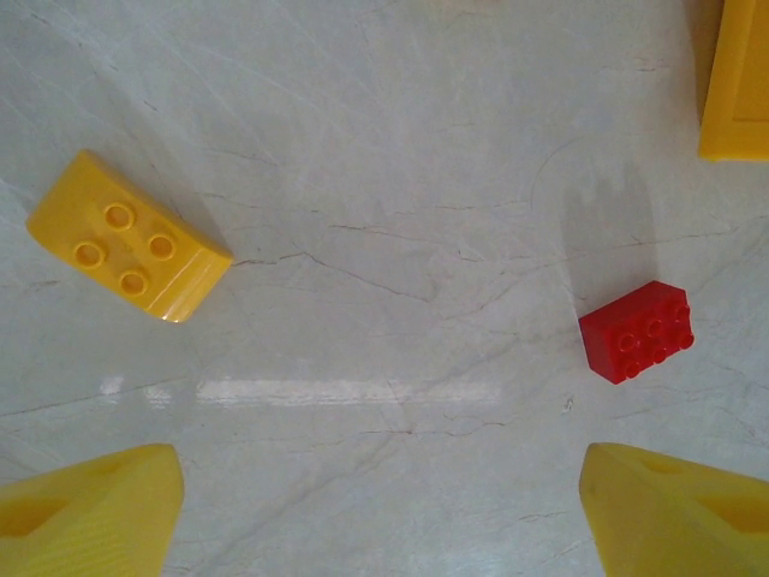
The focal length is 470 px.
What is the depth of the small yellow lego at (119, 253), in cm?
16.0
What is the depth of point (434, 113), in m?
0.191
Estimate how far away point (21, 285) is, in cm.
17.0
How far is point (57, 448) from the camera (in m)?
0.190
